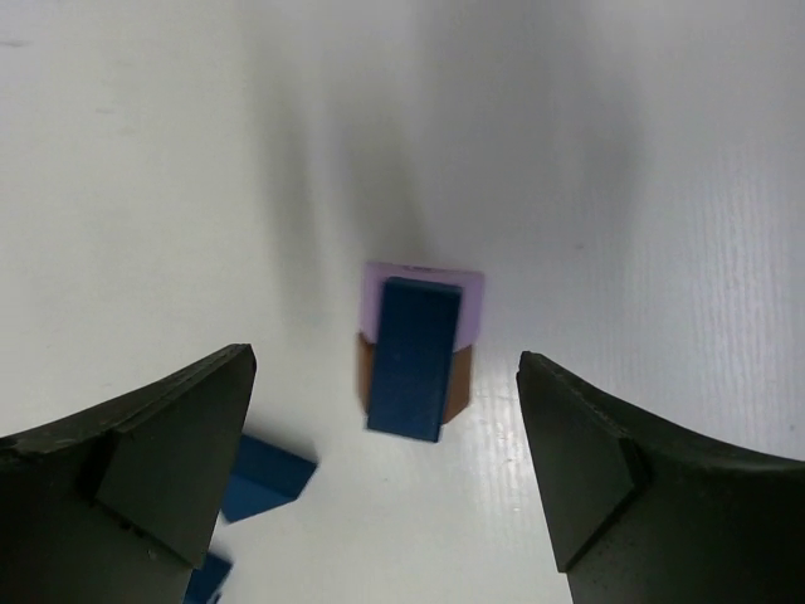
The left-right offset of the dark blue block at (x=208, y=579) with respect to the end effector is 95 millimetres to the left.
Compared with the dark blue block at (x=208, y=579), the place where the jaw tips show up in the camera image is higher.
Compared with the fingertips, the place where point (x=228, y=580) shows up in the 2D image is lower.
